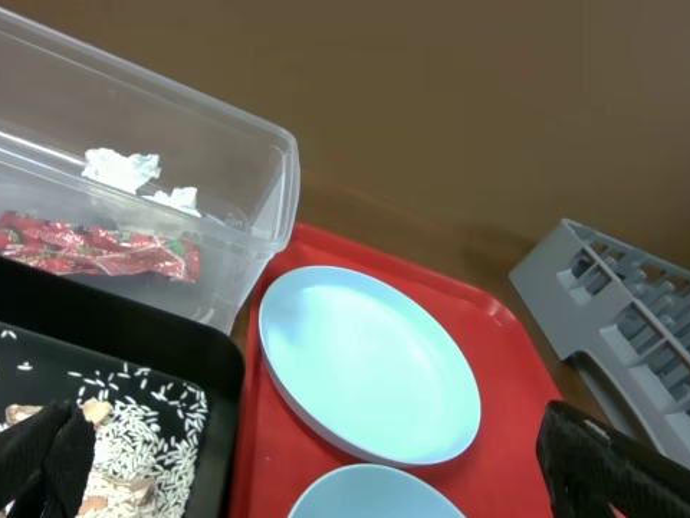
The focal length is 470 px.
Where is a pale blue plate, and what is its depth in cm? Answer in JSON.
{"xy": [370, 371], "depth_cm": 36.1}
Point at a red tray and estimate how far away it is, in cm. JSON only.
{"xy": [489, 481], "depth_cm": 32.7}
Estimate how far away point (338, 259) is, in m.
0.474
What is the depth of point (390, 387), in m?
0.357
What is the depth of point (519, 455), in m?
0.362
